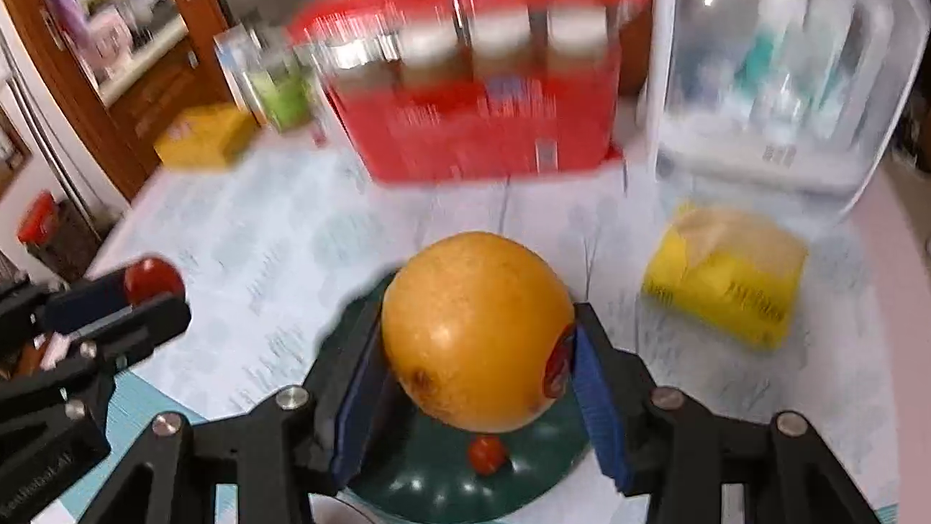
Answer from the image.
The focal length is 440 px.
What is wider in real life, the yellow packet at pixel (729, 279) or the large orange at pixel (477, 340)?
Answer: yellow packet
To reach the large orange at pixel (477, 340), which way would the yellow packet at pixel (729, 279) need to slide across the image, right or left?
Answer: left
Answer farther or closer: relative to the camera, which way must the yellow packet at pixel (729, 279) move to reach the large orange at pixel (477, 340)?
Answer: closer
